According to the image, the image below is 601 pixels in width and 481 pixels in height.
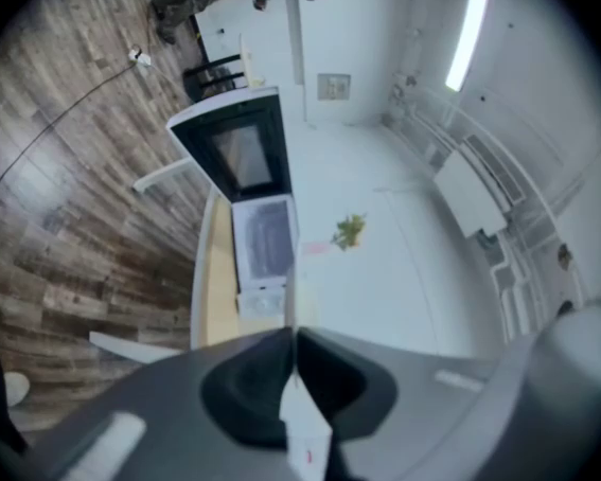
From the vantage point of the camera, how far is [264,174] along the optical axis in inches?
18.12

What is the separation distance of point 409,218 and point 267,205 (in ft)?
5.771

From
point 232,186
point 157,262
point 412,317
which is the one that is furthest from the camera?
point 412,317

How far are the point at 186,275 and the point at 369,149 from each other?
2.845 metres

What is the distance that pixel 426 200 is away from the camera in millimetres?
1814

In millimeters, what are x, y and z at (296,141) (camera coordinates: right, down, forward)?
(-52, -1526, 2253)

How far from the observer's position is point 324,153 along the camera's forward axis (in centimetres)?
214.5

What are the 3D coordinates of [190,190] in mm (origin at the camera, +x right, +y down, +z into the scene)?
(-1037, -491, 1298)

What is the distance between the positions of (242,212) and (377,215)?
1.540 meters

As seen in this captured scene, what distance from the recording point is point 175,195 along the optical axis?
3.582ft

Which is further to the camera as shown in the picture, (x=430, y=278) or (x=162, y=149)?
(x=430, y=278)

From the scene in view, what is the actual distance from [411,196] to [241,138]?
2209 millimetres

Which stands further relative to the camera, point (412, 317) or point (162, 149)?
point (412, 317)

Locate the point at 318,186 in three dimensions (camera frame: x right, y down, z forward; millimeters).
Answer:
(214, -631, 1838)

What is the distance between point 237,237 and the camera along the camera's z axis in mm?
553

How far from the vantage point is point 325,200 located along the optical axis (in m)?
1.746

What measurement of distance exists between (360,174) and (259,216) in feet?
5.960

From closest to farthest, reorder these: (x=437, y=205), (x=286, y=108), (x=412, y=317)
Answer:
(x=412, y=317), (x=437, y=205), (x=286, y=108)

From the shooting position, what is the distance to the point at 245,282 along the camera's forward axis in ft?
1.730

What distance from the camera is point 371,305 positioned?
1257mm

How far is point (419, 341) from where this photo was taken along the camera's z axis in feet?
3.623

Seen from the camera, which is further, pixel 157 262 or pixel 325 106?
pixel 325 106

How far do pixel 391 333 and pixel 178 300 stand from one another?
174.0cm
